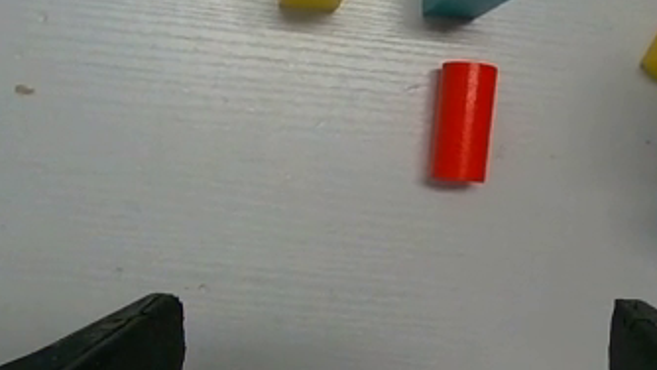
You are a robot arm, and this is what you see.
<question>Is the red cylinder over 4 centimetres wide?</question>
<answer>Nope</answer>
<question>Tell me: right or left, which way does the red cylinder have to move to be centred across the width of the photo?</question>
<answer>Left</answer>
